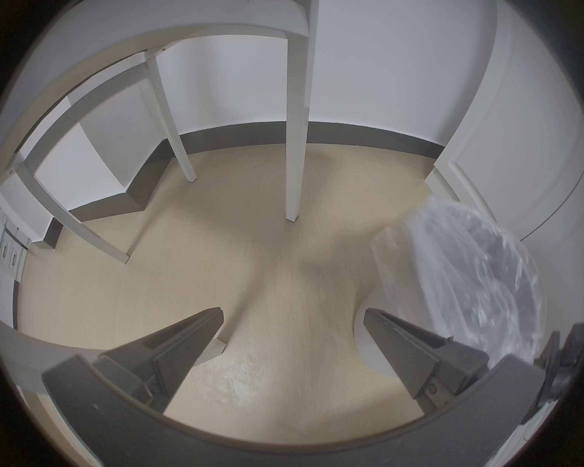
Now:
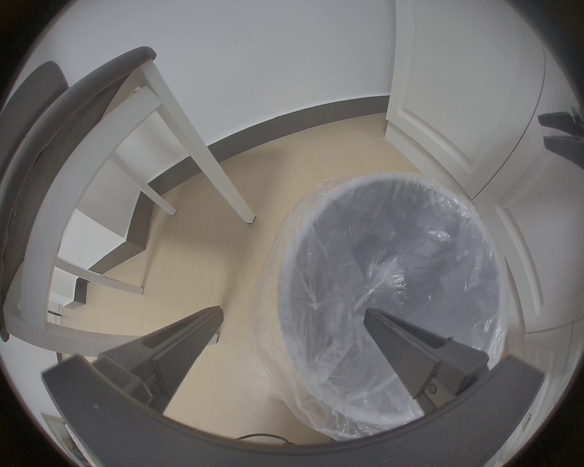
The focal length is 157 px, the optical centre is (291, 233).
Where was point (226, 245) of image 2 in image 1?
[257, 237]
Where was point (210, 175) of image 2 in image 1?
[291, 151]
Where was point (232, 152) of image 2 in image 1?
[278, 139]
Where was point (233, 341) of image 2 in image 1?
[245, 354]
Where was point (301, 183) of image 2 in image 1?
[350, 197]
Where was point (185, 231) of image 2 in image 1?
[203, 204]
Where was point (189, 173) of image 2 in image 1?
[220, 144]
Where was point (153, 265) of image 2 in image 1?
[150, 232]
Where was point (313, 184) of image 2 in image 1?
[361, 202]
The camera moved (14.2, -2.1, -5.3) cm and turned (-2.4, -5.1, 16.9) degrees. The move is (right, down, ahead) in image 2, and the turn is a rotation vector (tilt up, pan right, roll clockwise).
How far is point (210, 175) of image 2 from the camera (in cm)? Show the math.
Match in image 1: (291, 151)
Lens distortion: too large to triangulate
Depth by eye ≈ 28.1 cm
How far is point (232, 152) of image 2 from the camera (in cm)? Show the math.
Match in image 1: (278, 139)
Lens distortion: too large to triangulate
Depth by eye ≈ 60.4 cm
